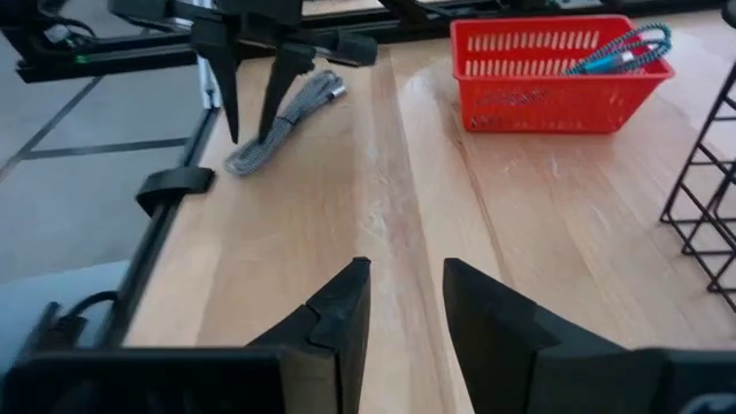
- In gripper coordinates, how is the red basket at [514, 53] offset from the fingertips? Reply in plain English.
- To land the fingertips on the red basket, translate the gripper 13 cm right, 7 cm up and 29 cm forward.
